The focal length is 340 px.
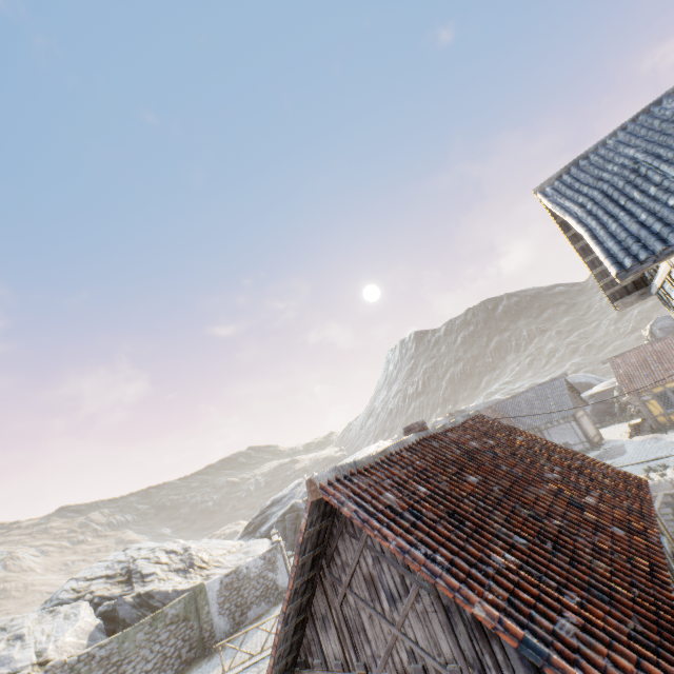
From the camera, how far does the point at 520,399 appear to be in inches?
1260

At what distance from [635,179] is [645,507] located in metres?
6.41

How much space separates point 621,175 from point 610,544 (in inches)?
251

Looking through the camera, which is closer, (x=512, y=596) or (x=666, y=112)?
(x=512, y=596)

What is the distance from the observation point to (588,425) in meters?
28.4

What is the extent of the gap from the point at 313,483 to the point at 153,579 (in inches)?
1055

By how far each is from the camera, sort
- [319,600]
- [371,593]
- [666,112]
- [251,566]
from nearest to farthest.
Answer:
[371,593], [319,600], [666,112], [251,566]

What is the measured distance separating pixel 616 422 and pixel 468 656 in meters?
38.8

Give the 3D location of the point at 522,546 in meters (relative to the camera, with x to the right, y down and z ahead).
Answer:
(2.66, 2.99, 4.82)

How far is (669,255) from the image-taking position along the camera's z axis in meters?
4.70

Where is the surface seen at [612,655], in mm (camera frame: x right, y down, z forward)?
(2742, 3172, 3355)

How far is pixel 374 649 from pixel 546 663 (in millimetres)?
2958

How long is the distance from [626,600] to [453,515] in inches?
82.8

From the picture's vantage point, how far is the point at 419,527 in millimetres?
4676

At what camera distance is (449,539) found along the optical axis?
4.58m

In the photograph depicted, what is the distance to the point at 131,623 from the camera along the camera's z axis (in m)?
18.6

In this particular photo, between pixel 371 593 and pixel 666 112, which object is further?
pixel 666 112

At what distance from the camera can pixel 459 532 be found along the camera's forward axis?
15.5 feet

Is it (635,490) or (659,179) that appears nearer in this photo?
(659,179)

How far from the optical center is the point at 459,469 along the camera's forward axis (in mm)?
6738

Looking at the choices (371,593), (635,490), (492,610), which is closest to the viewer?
(492,610)

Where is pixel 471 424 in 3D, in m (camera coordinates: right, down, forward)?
(3.87, 2.53, 9.71)

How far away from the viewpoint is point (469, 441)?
830 cm
